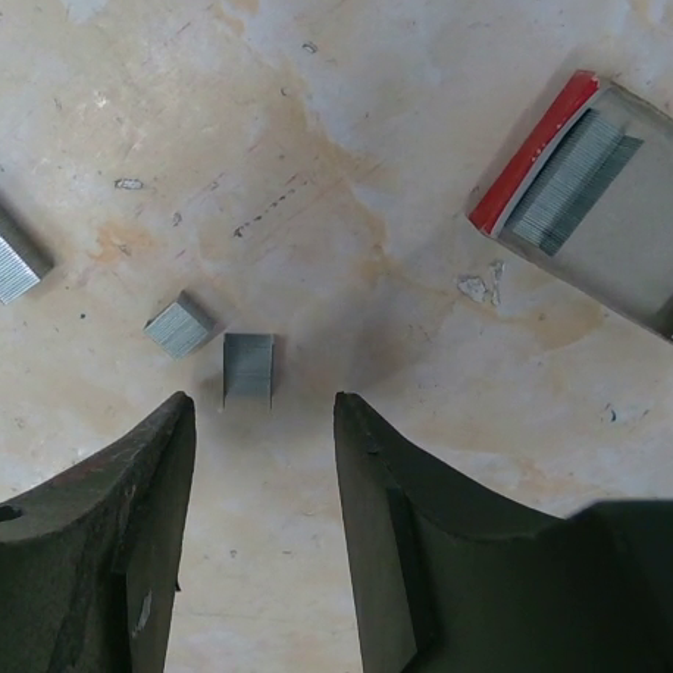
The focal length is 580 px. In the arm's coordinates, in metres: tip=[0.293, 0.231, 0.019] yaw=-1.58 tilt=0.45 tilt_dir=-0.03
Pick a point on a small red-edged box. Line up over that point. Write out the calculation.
Small red-edged box: pixel (610, 196)
Going straight down, the gripper lands at: (267, 389)
Offset right in the picture ≈ 0.078 m
Offset up in the picture ≈ 0.055 m
Picture right, in the arm's axes = (cos(yaw), sin(yaw)) = (cos(-1.58), sin(-1.58)) = (-0.009, -1.000)
Picture up, in the arm's axes = (-sin(yaw), cos(yaw)) = (1.000, -0.009)
Move = offset right × picture right + offset up × picture up = 0.078 × (-0.009, -1.000) + 0.055 × (1.000, -0.009) = (0.054, -0.078) m
New position = tip + move = (0.293, 0.231) + (0.054, -0.078) = (0.347, 0.153) m
Distance to move = √(0.054² + (-0.078)²) = 0.095 m
Lined up before moving (within 0.02 m)? 0.095 ≥ 0.02, so no
